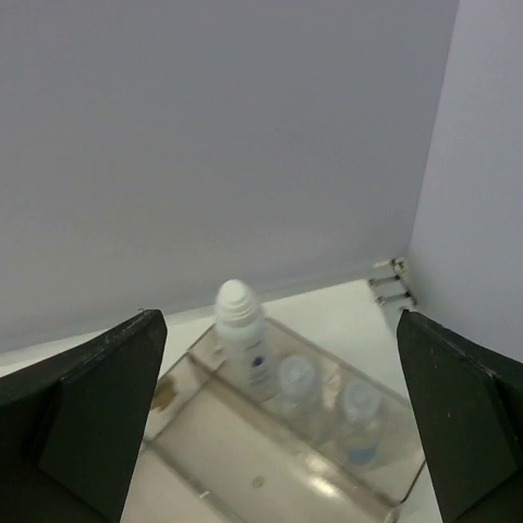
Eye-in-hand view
Keeping the gripper fixed, to line up with it the smoky plastic tray @ (240, 462) would have to be pushed in this view to the right.
From the bottle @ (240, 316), the jaws are off to the right as seen in the photo.
Looking at the image, the bottle is positioned relative to the smoky plastic tray @ (240, 462) in this vertical direction: up.
